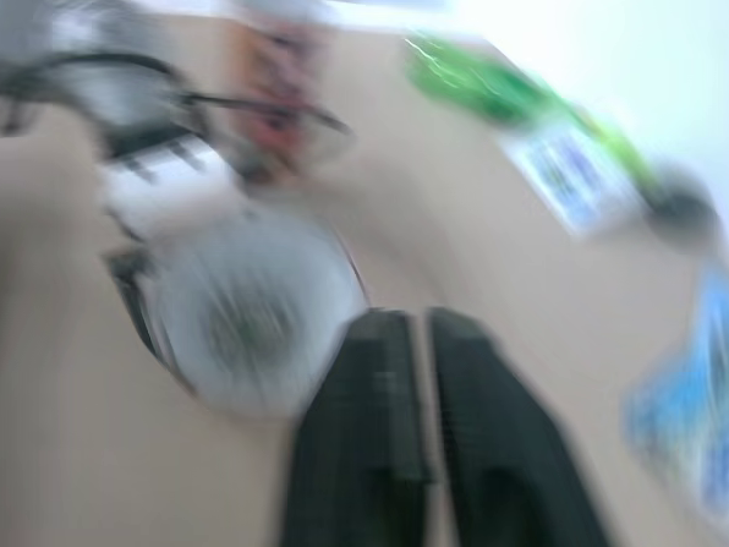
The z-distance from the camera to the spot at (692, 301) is 444 mm.
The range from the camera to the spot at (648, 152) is 576 mm.
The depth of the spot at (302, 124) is 376 mm.
